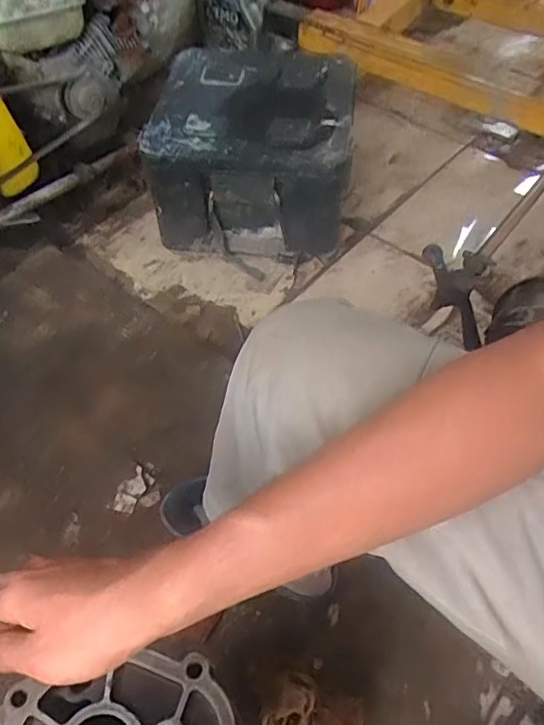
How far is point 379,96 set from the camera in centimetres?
137.1

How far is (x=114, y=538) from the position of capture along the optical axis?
0.806m

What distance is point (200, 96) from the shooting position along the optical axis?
1072 millimetres

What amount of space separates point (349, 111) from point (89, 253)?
56.0 centimetres

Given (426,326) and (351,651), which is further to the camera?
(426,326)

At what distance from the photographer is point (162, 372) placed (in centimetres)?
95.6

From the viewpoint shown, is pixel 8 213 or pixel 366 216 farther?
pixel 366 216

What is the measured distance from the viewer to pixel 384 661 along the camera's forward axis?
0.704 metres

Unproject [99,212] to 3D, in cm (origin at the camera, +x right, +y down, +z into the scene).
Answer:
(-35.4, -30.6, 118.1)

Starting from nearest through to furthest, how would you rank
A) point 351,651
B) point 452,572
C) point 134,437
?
1. point 452,572
2. point 351,651
3. point 134,437

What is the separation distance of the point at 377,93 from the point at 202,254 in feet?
2.050

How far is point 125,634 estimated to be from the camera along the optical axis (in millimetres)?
288

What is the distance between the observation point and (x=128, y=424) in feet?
2.978

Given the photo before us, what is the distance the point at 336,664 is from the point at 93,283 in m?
0.748

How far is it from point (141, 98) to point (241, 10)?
0.303 metres

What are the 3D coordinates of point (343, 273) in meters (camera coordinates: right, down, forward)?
(0.136, -0.168, 1.096)

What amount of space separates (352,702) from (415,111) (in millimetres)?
1217

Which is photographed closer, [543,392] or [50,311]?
[543,392]

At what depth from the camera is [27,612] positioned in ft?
0.991

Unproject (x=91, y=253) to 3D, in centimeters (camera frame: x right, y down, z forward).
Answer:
(-35.6, -21.5, 113.4)

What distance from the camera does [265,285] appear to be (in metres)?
1.112

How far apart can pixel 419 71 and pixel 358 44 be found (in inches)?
6.15

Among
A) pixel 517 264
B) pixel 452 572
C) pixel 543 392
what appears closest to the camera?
pixel 543 392
